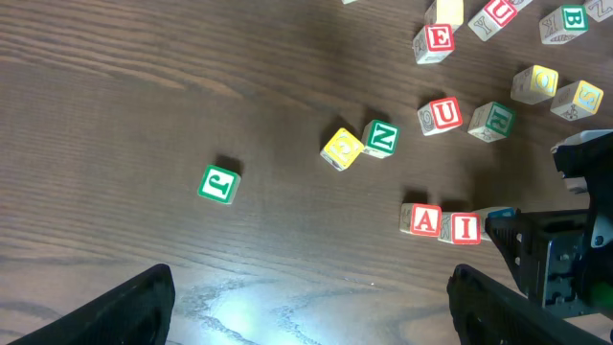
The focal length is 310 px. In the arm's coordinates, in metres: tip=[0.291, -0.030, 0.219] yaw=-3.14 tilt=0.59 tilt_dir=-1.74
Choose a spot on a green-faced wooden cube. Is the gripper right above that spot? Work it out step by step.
Green-faced wooden cube: at (379, 137)
Going straight down, the gripper lands at: (281, 232)
Gap right in the image ~ 0.095 m
Gap up in the image ~ 0.096 m
Image right, in the arm's axes = (cos(yaw), sin(yaw)) = (cos(-3.14), sin(-3.14)) = (-1.000, -0.002)
Image up, in the arm's axes = (-sin(yaw), cos(yaw)) = (0.002, -1.000)
Move = gap right * image right + gap up * image up = 0.095 * (-1.000, -0.002) + 0.096 * (0.002, -1.000) = (-0.095, -0.096) m
Goal = tip + move = (0.291, -0.030) + (-0.095, -0.096) = (0.196, -0.126) m
Length of the move = sqrt((-0.095)**2 + (-0.096)**2) = 0.135 m
Lined up (within 0.02 m)? 0.135 >= 0.02, so no
